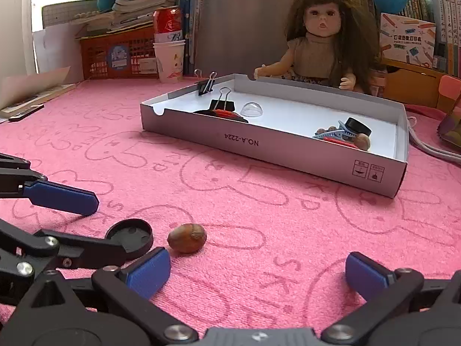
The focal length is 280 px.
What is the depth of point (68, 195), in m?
0.165
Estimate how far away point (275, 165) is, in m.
0.262
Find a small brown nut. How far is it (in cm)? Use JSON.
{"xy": [188, 238], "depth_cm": 16.1}
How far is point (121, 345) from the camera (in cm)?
4.7
